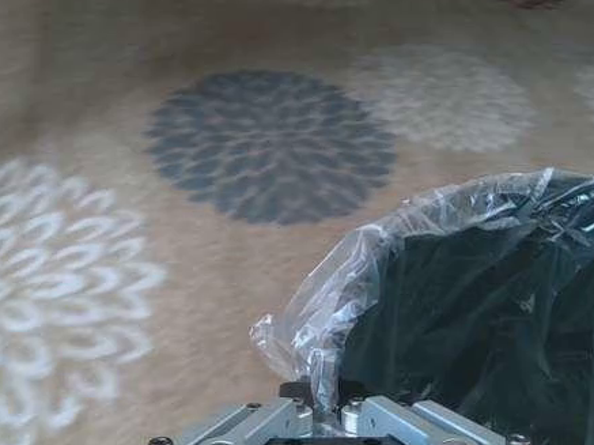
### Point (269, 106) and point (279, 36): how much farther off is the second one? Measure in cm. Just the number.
16.7

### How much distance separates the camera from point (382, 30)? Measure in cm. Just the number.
110.9

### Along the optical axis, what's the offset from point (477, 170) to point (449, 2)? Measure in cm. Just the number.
41.8

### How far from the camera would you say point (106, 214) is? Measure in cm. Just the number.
67.9

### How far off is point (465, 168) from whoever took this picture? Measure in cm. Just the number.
83.1

